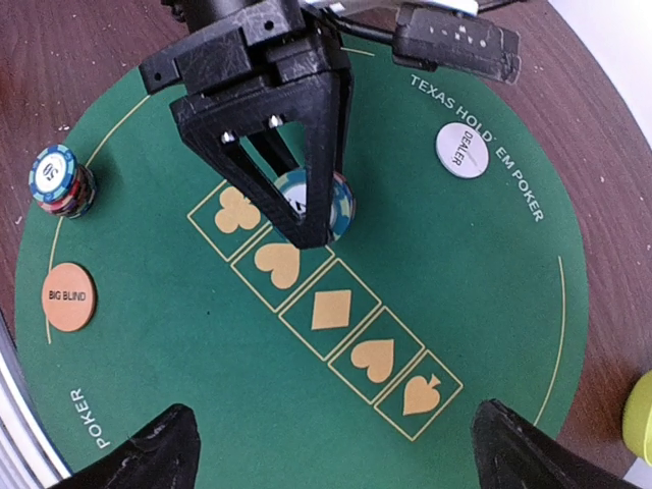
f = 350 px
Measured from the camera, the white dealer disc at [459, 151] is 25.3 centimetres away.
The camera sees the spot at [251, 47] at a depth of 10.1 centimetres.
The distance between the lens and the orange big-blind disc at [69, 296] is 19.2 centimetres.
A straight line from the orange big-blind disc at [69, 296] to the white dealer disc at [459, 151] would be 30.9 centimetres long.
Of the spot at [150, 258] and the spot at [518, 109], the more distant from the viewpoint is the spot at [518, 109].
